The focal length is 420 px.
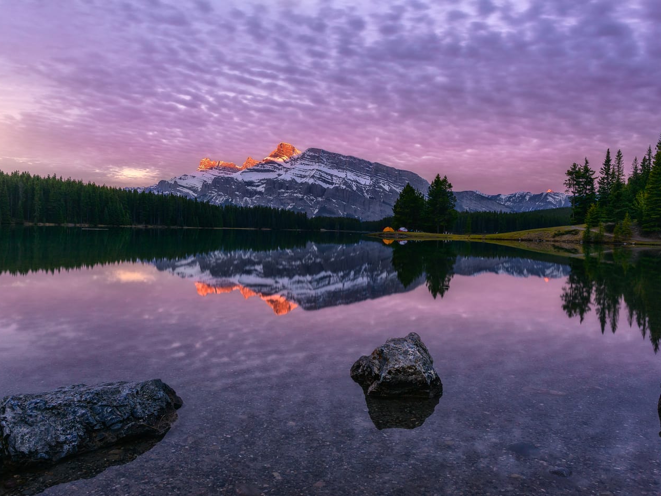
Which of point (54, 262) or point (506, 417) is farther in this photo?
point (54, 262)

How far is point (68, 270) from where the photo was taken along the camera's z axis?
1331 inches

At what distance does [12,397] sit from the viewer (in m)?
8.85

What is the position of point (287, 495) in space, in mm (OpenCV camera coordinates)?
(-711, 4144, 7115)

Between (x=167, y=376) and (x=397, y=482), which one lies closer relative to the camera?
(x=397, y=482)

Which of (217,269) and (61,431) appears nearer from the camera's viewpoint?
(61,431)

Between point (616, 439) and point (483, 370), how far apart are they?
4444mm

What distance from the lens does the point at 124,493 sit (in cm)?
718

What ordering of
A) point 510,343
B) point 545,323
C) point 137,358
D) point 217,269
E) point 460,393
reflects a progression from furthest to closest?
1. point 217,269
2. point 545,323
3. point 510,343
4. point 137,358
5. point 460,393

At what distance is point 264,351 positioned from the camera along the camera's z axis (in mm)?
14628

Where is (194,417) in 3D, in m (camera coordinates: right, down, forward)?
(-3.10, 3.89, 9.80)

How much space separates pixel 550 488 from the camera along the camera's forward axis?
730 centimetres

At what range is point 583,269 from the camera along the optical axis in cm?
4255

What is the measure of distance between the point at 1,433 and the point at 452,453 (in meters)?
8.69

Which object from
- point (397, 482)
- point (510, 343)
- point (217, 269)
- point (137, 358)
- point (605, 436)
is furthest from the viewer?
point (217, 269)

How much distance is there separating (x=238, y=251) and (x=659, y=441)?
58484mm

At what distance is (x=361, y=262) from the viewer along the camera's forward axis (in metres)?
50.7

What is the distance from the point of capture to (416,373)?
11.5 metres

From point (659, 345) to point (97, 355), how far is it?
2025 centimetres

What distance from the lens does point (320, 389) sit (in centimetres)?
1157

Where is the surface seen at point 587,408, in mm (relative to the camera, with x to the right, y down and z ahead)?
(6486, 4043, 10556)

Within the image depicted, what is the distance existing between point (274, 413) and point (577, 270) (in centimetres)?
4148

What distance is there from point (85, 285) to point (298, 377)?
68.5 feet
